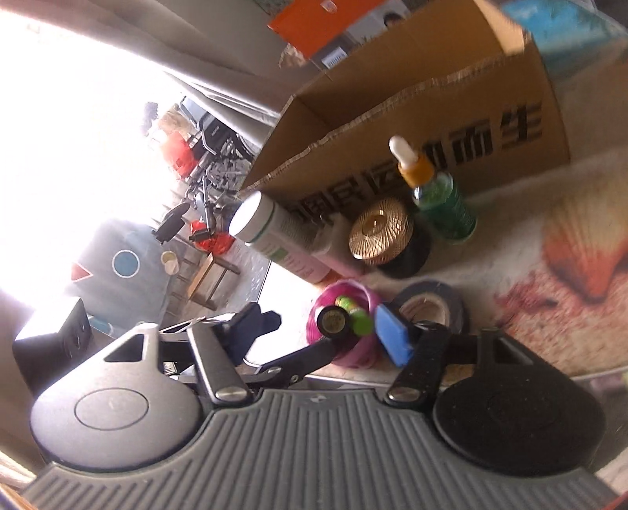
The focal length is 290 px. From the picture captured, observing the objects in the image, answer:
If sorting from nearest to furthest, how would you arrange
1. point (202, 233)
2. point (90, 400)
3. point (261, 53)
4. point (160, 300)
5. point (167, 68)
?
1. point (90, 400)
2. point (167, 68)
3. point (261, 53)
4. point (202, 233)
5. point (160, 300)

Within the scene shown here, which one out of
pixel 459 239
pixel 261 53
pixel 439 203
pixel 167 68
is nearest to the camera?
pixel 439 203

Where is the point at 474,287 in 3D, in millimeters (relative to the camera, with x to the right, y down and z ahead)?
(113, 34, 190)

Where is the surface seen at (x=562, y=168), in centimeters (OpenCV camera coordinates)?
(19.5, -5.7, 16.9)

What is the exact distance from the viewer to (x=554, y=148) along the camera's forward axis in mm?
159

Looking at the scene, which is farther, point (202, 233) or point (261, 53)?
point (202, 233)

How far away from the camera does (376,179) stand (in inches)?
9.63

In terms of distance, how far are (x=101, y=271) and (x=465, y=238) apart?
7.822 feet

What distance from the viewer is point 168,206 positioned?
2288 mm

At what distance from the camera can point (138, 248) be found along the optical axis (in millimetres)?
2032

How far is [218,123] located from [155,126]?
88.2 cm

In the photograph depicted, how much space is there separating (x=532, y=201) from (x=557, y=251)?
0.049 meters

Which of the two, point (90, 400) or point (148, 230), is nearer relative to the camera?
point (90, 400)

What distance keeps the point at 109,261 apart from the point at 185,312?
740 mm

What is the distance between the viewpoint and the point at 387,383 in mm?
200

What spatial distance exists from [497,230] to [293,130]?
0.314 metres

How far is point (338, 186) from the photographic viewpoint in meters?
0.266

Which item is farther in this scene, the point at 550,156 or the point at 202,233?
the point at 202,233

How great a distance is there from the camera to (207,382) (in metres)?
0.061

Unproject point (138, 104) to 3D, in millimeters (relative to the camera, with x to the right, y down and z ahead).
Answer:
(-1452, -1098, 1883)

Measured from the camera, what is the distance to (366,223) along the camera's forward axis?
9.64 inches

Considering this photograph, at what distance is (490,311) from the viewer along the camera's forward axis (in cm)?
17.1

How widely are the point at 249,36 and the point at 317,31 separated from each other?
2.082ft
